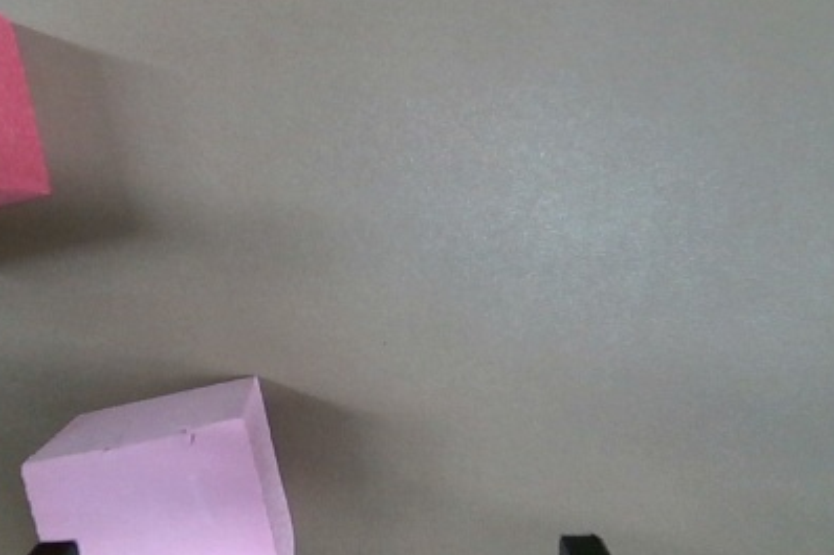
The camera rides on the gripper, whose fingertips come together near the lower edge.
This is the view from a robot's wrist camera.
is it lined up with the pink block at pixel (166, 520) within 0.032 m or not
No.

